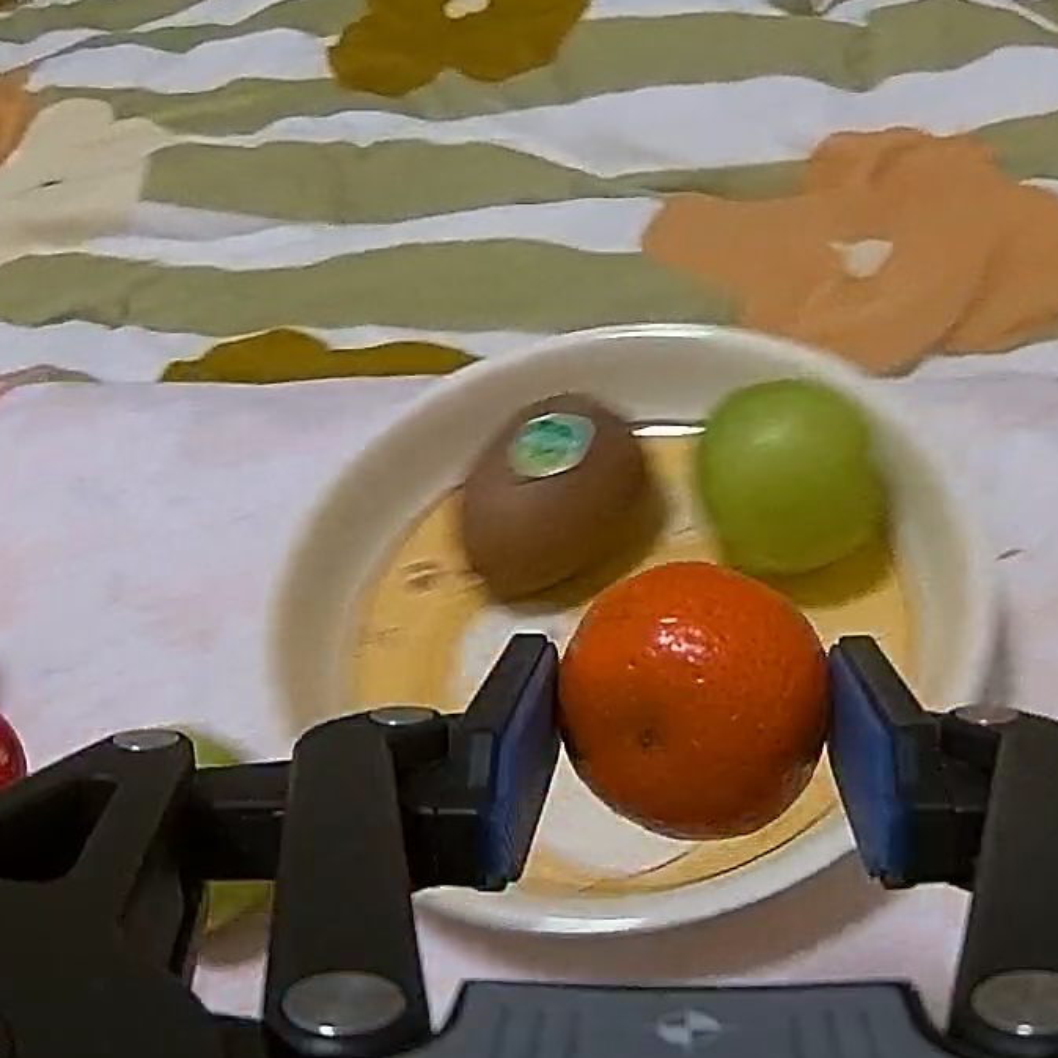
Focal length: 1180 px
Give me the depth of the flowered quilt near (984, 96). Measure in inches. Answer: Roughly 31.4in.
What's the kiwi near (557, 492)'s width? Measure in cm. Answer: Roughly 5.8cm.
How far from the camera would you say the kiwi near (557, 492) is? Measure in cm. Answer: Roughly 32.4cm.
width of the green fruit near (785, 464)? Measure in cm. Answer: Roughly 4.8cm.
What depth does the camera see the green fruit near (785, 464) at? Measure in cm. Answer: Roughly 31.1cm.
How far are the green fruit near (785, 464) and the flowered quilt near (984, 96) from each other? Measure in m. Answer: Roughly 0.569m.
